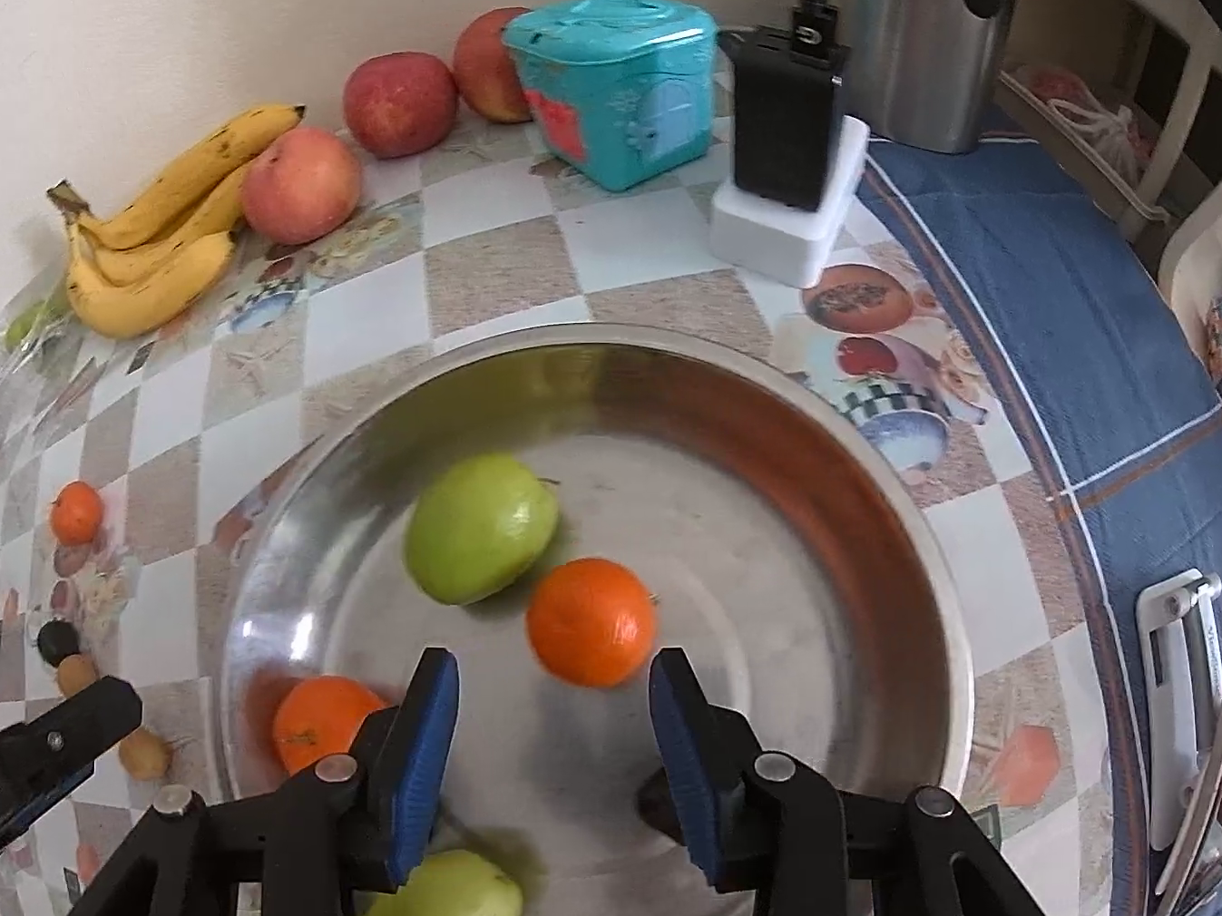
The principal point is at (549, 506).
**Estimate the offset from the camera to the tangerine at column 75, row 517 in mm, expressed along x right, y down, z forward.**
-259, -2, 223

